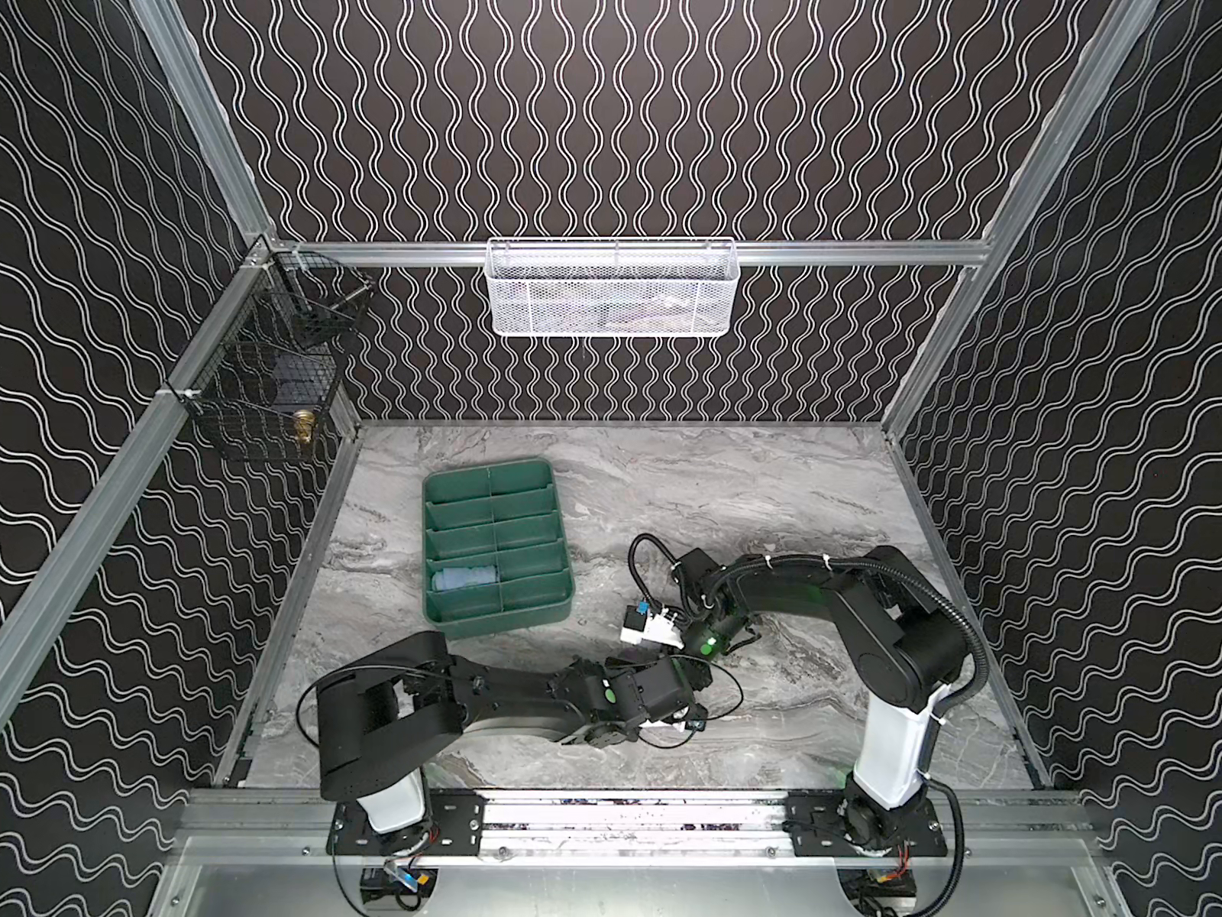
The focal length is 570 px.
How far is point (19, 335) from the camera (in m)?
0.53
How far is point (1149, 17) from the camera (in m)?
0.69
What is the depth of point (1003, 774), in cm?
80.6
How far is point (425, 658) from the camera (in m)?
0.47
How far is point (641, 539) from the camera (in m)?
0.87
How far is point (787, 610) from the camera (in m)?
0.63
